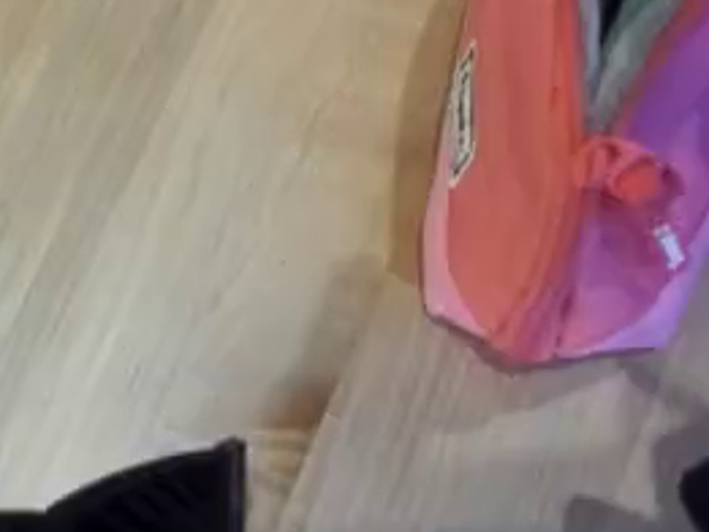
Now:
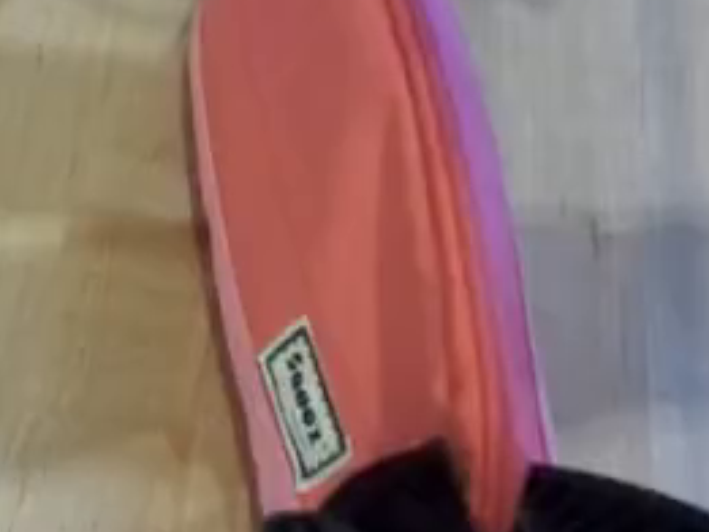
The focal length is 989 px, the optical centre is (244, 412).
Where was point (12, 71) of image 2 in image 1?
out of view
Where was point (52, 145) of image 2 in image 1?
out of view
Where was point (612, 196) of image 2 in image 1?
out of view
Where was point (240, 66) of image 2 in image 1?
out of view
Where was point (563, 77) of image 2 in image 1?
out of view
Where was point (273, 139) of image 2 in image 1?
out of view
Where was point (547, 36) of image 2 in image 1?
out of view
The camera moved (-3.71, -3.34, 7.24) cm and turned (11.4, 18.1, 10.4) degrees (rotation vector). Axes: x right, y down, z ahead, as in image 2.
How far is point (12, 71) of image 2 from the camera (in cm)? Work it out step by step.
Same point in image 1: out of view, so can't triangulate
Depth by eye: about 31.1 cm
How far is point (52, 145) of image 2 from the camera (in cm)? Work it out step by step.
Same point in image 1: out of view, so can't triangulate
Depth by eye: about 30.2 cm
